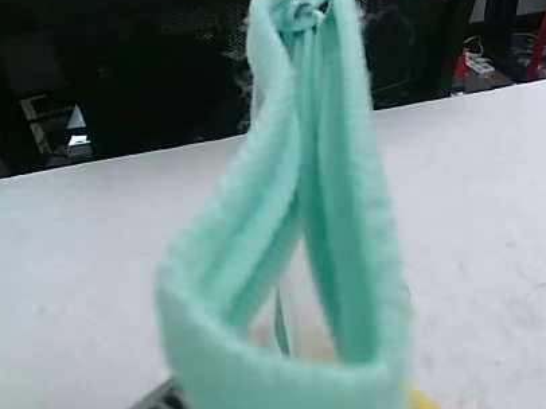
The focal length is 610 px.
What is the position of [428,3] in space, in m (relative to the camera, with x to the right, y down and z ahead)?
(0.158, -0.204, 0.612)

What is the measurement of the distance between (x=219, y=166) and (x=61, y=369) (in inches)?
8.08

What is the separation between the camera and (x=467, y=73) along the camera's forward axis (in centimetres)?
194.4

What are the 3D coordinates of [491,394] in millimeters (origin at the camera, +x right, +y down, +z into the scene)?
(111, 97, 300)

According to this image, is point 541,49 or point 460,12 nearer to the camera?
point 460,12

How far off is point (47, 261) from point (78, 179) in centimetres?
9.4

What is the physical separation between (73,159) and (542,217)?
1.738 ft

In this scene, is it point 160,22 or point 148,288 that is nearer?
point 148,288

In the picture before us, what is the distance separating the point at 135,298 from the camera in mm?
380

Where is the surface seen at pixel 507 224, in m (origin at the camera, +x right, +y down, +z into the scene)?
(0.160, 0.013, 0.404)

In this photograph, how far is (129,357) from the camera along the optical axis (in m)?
0.343

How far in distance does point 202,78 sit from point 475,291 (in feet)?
1.236

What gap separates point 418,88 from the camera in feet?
2.320

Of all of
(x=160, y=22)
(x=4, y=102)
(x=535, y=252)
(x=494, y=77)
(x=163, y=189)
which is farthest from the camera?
(x=494, y=77)

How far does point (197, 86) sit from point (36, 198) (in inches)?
8.81

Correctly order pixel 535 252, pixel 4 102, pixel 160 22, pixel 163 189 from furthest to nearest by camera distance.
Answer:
pixel 4 102, pixel 160 22, pixel 163 189, pixel 535 252

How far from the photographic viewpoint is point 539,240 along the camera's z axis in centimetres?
38.8

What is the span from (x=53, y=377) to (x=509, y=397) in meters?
0.241

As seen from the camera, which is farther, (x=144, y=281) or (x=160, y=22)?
(x=160, y=22)

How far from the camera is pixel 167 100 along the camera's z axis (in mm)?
645

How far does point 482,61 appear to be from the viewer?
2.003 metres

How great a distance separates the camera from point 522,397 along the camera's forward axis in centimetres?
29.7

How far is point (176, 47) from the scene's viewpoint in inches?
23.43
